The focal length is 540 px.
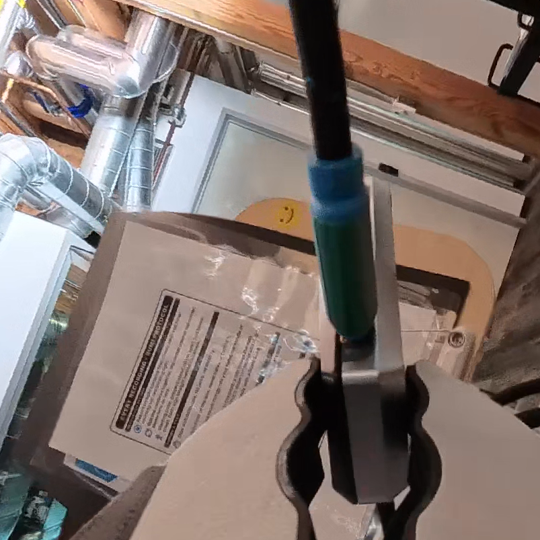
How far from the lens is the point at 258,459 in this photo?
0.09 metres

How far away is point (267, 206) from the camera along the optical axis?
1.600 ft

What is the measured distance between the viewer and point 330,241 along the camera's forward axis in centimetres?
10.3

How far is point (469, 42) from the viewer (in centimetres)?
501.1

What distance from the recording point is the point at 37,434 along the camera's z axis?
1.793ft

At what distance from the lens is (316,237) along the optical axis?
105 millimetres
